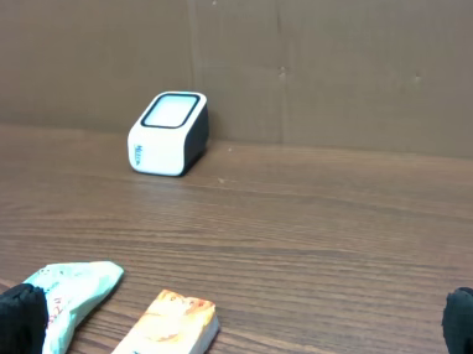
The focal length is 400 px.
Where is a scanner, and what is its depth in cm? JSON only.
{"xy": [169, 134], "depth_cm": 55.2}
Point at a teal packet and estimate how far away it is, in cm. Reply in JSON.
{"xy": [65, 297], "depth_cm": 32.5}
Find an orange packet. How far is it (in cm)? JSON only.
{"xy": [165, 334], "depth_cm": 28.7}
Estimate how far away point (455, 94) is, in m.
0.545
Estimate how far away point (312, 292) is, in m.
0.350
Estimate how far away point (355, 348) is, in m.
0.297
